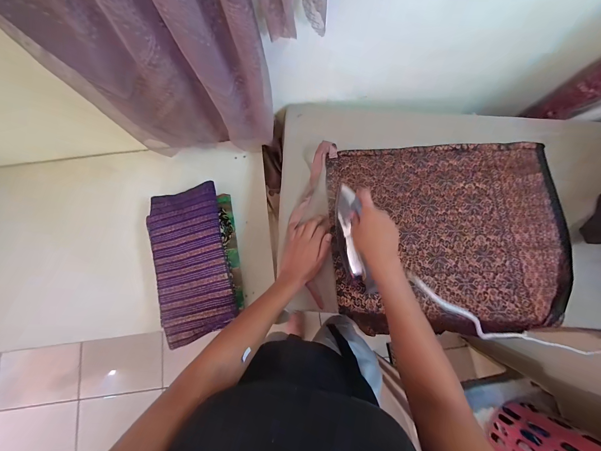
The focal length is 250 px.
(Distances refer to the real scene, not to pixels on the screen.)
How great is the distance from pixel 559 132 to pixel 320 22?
24.99 inches

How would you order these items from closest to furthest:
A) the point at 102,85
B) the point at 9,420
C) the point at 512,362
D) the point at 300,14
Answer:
the point at 300,14, the point at 102,85, the point at 512,362, the point at 9,420

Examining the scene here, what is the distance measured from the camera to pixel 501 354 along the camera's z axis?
1036 millimetres

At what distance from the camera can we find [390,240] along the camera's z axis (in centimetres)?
41.9

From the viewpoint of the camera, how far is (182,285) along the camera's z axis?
0.587 m

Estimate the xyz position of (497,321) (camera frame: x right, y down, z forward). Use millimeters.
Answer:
(388, 190, 503)

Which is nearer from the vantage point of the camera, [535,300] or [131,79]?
[131,79]

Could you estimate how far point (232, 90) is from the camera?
1.656 feet

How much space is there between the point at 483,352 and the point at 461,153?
102.7cm

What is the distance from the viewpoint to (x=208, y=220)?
60.4 centimetres

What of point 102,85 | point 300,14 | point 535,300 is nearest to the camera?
point 300,14

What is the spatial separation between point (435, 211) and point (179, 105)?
1.929 ft

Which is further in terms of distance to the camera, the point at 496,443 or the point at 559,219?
the point at 496,443

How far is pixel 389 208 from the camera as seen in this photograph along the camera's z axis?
22.07 inches

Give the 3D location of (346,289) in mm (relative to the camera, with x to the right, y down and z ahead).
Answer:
(95, 131, 521)

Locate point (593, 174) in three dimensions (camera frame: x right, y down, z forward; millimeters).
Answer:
(679, -118, 591)

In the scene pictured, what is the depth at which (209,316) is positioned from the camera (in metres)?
0.563

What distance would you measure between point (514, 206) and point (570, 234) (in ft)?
0.359

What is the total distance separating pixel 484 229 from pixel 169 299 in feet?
2.344

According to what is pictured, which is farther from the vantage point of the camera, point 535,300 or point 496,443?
point 496,443

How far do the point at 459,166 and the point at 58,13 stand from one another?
728 millimetres

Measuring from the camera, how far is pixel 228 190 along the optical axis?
75.5 centimetres

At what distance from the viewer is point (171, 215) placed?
0.624 m
